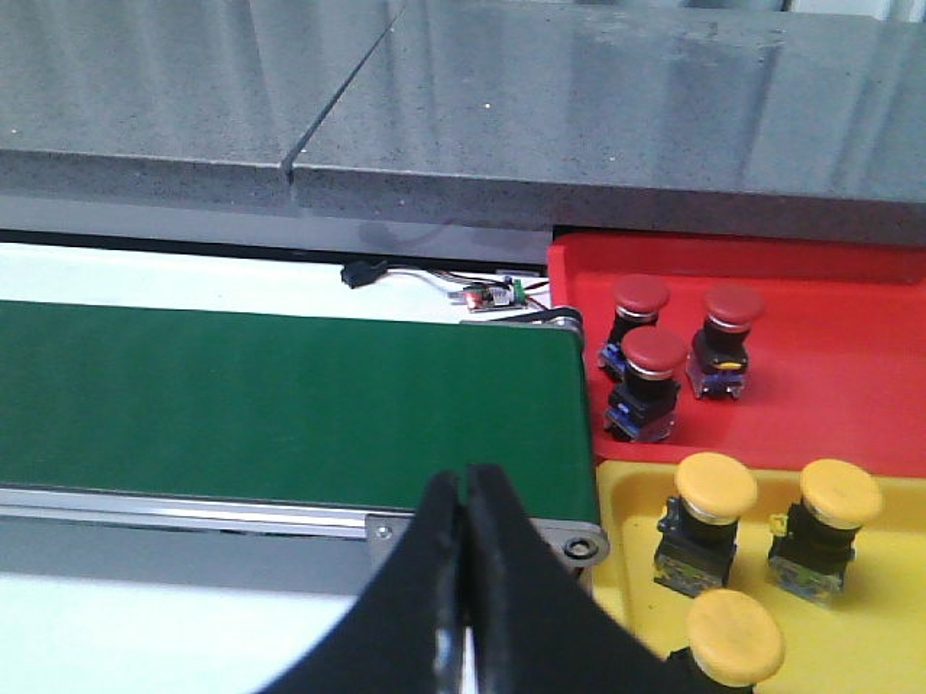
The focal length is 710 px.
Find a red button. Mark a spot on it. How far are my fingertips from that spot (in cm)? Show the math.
Where the fingertips would meet: pixel (476, 525), depth ≈ 11.7 cm
Red button: pixel (638, 292), depth ≈ 46.4 cm
Forward = object depth - fingertip depth = 46.4 - 11.7 = 34.7 cm
Right of the fingertips ≈ 11.4 cm
Down from the fingertips ≈ -5.6 cm
Distance = sqrt(forward^2 + right^2 + down^2) = sqrt(34.7^2 + 11.4^2 + (-5.6)^2) = 37.0 cm
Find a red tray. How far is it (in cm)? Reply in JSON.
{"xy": [837, 343], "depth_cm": 53.8}
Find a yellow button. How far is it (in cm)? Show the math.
Position in the image: (734, 636)
Edges: (693, 656), (771, 617)
Apparent span = sqrt((771 - 693)^2 + (656 - 617)^2) = 87 px
Actual span ≈ 3.5 cm
Distance = focal length * actual span / apparent span = 710 * 3.5 / 87 = 28.6 cm
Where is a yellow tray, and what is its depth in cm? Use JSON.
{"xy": [860, 644], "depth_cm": 35.5}
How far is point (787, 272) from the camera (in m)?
0.59
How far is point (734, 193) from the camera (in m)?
0.55
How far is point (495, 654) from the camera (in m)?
0.07
